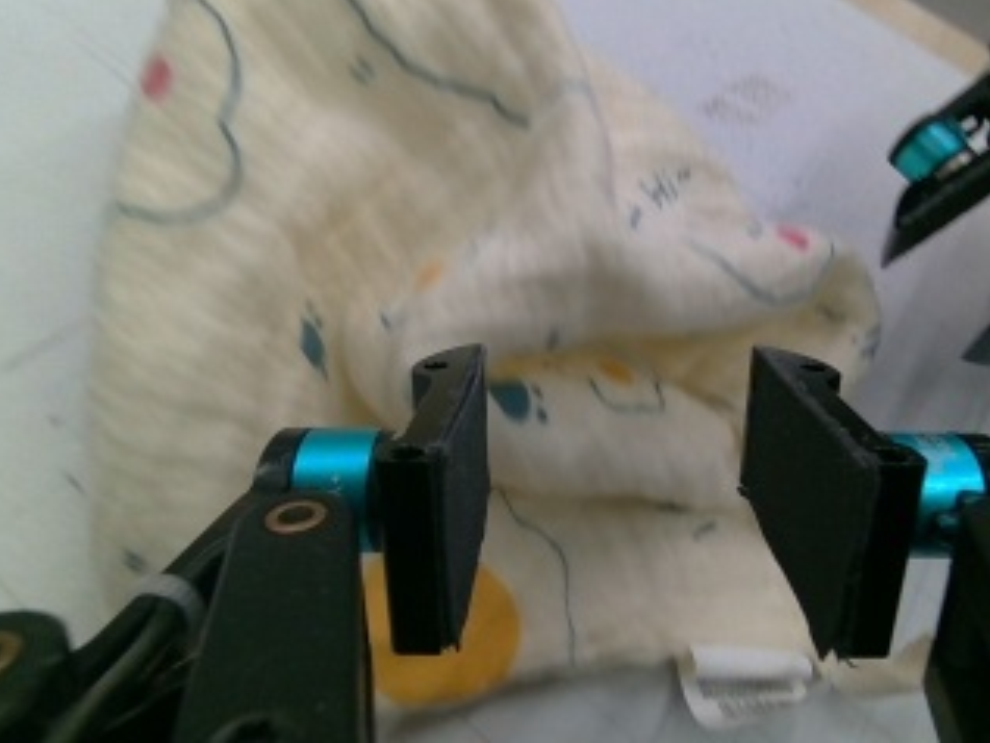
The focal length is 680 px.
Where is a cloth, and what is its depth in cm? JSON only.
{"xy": [516, 307], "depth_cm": 12.2}
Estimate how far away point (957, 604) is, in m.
0.068
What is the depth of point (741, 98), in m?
0.292
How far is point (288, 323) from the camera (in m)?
0.133
